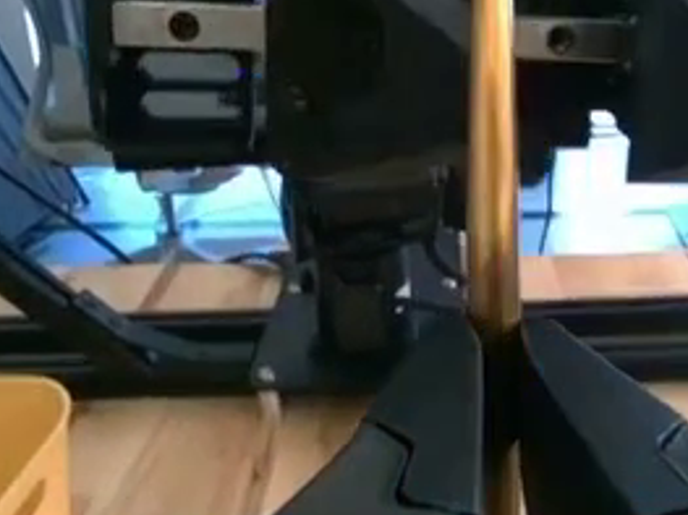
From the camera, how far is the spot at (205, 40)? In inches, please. Roughly 7.2 in
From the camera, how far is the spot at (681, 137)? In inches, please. Roughly 5.3 in
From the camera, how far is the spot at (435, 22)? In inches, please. Roughly 5.0 in
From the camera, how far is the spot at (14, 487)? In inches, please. Roughly 13.3 in
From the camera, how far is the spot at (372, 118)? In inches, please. Roughly 5.8 in
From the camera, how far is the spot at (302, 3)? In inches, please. Roughly 6.5 in
